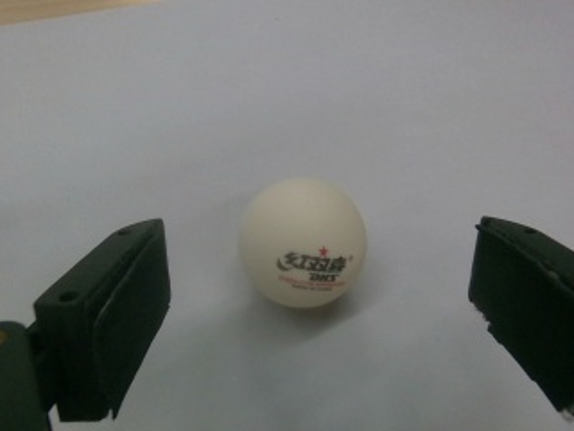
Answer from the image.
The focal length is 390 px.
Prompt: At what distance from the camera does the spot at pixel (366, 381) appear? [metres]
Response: 0.121

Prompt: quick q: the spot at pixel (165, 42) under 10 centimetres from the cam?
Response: no

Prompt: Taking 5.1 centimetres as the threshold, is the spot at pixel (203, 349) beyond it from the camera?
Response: yes

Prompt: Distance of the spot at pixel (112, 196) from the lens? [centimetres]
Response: 15.0

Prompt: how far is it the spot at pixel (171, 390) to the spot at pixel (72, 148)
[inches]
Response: 4.2

